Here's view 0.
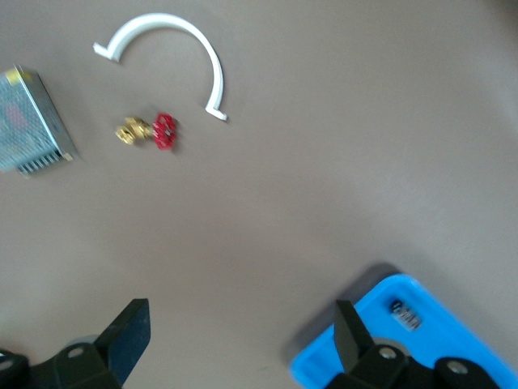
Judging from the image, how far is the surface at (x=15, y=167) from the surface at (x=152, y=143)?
0.210 metres
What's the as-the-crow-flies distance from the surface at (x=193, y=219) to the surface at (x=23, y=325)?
0.375 metres
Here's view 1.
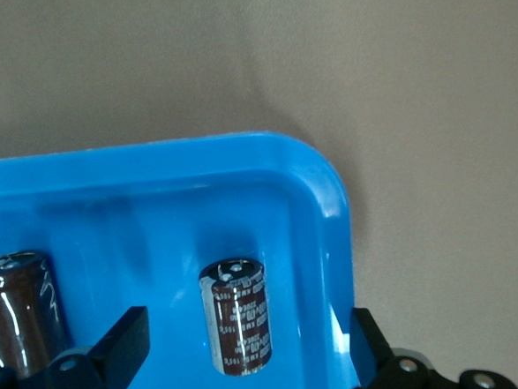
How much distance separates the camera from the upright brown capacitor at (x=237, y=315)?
0.146 metres
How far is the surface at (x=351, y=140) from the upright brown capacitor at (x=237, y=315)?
0.095 metres
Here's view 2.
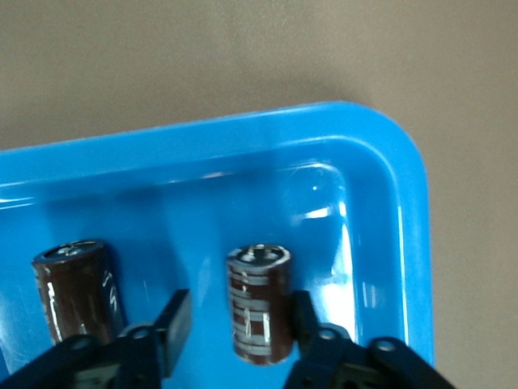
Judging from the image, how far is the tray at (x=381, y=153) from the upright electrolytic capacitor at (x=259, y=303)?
0.077 metres
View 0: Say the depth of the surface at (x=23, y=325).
0.558 metres
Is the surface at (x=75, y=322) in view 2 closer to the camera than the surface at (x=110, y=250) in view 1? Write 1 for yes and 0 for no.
1
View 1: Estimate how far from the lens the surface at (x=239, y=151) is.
0.131 metres
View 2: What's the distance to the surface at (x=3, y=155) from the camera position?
0.118 metres
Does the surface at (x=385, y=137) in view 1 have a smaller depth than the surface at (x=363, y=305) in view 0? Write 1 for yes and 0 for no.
1
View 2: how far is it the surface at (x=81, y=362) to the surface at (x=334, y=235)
0.114 metres
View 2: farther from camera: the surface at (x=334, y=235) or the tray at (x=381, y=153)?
The surface at (x=334, y=235)
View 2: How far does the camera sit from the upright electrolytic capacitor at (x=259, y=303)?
0.132 metres
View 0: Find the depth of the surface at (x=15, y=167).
0.472 metres
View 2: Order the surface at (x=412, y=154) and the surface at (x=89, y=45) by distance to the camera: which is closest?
The surface at (x=412, y=154)
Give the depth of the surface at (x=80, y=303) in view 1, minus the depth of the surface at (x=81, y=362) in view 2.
0.078 metres
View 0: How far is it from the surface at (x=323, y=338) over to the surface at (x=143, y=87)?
0.483 metres
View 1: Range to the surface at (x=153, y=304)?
0.179 metres
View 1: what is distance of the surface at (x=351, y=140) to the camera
0.161 metres
